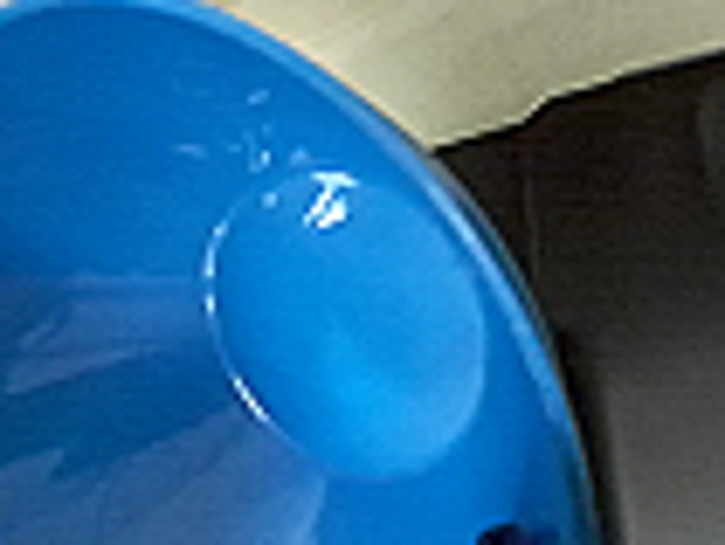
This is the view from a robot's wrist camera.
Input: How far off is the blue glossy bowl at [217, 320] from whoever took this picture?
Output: around 20.3cm
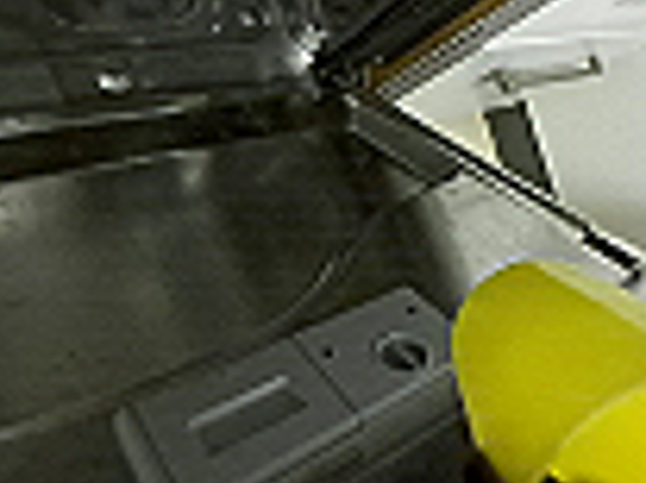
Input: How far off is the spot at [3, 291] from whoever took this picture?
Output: around 43.8cm
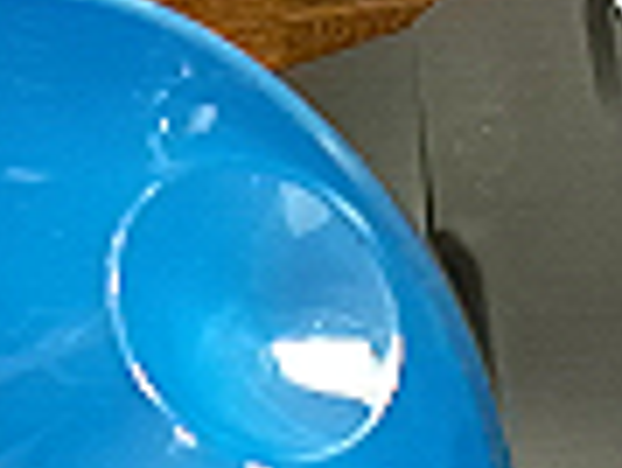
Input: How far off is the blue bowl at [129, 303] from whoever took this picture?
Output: around 18.0cm
